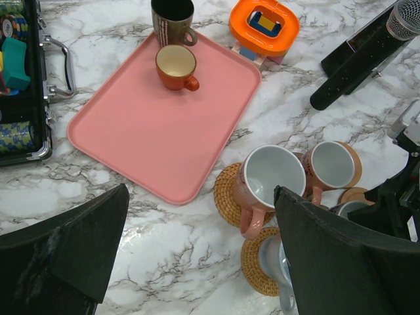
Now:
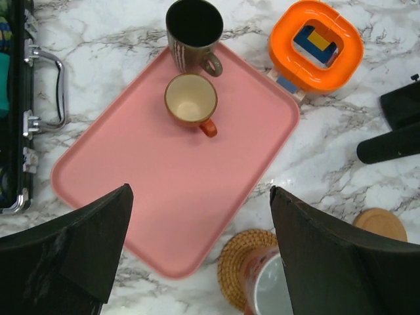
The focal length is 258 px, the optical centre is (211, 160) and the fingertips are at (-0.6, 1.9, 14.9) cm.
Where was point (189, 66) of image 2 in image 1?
[171, 42]
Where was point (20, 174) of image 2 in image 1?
[44, 126]
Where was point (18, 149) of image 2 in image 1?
[41, 107]
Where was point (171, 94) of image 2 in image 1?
[160, 59]
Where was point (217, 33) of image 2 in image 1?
[191, 11]
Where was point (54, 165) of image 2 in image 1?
[69, 123]
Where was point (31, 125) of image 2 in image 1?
[49, 90]
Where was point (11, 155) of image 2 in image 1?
[36, 110]
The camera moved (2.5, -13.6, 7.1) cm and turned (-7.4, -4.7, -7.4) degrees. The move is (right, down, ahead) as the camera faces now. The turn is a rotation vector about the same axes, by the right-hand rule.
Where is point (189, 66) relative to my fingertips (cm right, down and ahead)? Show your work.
In image 1: (171, 42)
Lens distortion: small
Corrected for the turn = (171, 42) rotated by (7.4, 4.7, 7.4) degrees = (209, -3)
Disparity in y = -3 − 66 = -69 px
Pixels from centre = -3 − 160 = -163 px
Depth = (focal length × move down − pixels from centre × move ahead) ÷ disparity = (258 × (-13.6) − (-163) × 7.1) ÷ (-69) = (-3508.8 − (-1157.3)) ÷ (-69) = -2351.5 ÷ (-69) = 34.1 cm
Right of the camera = (x − centre x) × depth ÷ focal length = (189 − 211) × 34.1 ÷ 258 = -2.9 cm
Down from the camera = (y − centre y) × depth ÷ focal length = (66 − 160) × 34.1 ÷ 258 = -12.4 cm
Offset = (right, down, depth) − fingertips = (-2.9, -12.4, 34.1) − (-0.6, 1.9, 14.9) = (-2.3, -14.3, 19.2) cm
If I closed now, would that point be between the fingertips? no
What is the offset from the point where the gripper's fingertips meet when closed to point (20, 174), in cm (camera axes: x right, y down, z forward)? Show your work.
In image 1: (44, 126)
Lens distortion: small
Corrected for the turn = (44, 126) rotated by (7.4, 4.7, 7.4) degrees = (76, 74)
Disparity in y = 74 − 174 = -100 px
Pixels from centre = 74 − 160 = -86 px
Depth = (focal length × move down − pixels from centre × move ahead) ÷ disparity = (258 × (-13.6) − (-86) × 7.1) ÷ (-100) = (-3508.8 − (-610.6)) ÷ (-100) = -2898.2 ÷ (-100) = 29.0 cm
Right of the camera ≈ -21.8 cm
Down from the camera ≈ 1.6 cm
Offset = (right, down, depth) − fingertips = (-21.8, 1.6, 29.0) − (-0.6, 1.9, 14.9) = (-21.2, -0.3, 14.1) cm
If I closed now, would that point be between the fingertips? no
